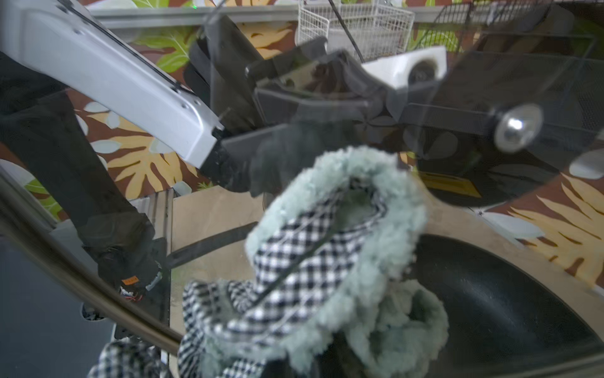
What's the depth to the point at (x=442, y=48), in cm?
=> 15 cm
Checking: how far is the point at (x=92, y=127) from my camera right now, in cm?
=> 50 cm
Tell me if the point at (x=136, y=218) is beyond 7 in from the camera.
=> yes
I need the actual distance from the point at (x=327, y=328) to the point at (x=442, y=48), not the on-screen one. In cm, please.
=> 18 cm
